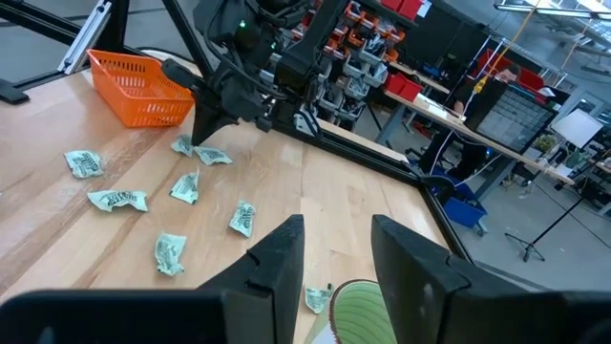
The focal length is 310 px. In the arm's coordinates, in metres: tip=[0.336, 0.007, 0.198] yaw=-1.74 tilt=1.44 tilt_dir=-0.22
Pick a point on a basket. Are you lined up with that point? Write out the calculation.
Basket: pixel (149, 101)
Spot straight below the gripper: below the picture
Gap right in the picture ~ -0.202 m
Gap up in the picture ~ 0.350 m
Picture right, in the arm's axes = (cos(yaw), sin(yaw)) = (cos(-1.74), sin(-1.74)) = (-0.168, -0.986)
Picture up, in the arm's axes = (-sin(yaw), cos(yaw)) = (0.986, -0.168)
Move = gap right * picture right + gap up * picture up = -0.202 * (-0.168, -0.986) + 0.350 * (0.986, -0.168) = (0.379, 0.140) m
Target = tip + move = (0.336, 0.007) + (0.379, 0.140) = (0.715, 0.147) m
Distance to move = sqrt(0.379**2 + 0.140**2) = 0.404 m
Lined up (within 0.02 m)? 0.404 >= 0.02, so no
